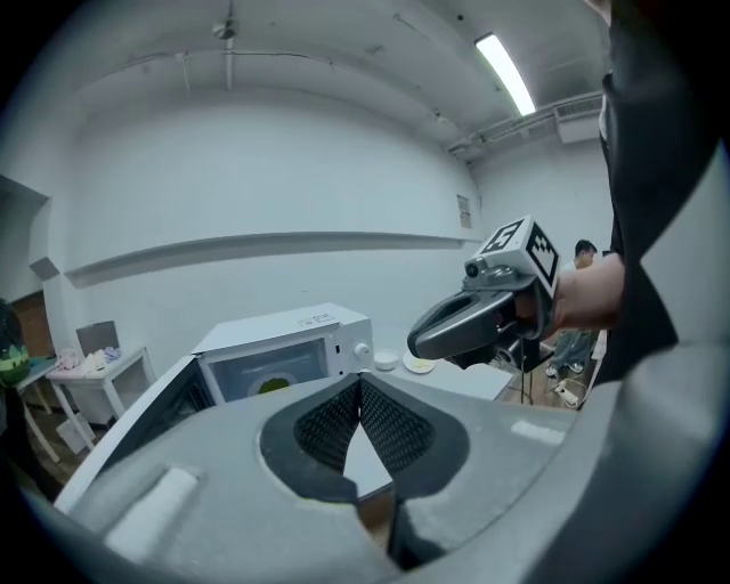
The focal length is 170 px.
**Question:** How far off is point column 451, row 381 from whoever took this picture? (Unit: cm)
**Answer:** ~49.3 cm.

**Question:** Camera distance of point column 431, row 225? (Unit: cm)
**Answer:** ~211.9 cm.

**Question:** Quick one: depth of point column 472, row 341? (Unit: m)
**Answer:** ~0.128 m.

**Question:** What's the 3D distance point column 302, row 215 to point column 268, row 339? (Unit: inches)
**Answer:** ~49.7 in.

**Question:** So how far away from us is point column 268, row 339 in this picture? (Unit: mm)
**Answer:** ~357 mm.

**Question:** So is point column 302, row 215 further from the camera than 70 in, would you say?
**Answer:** No.

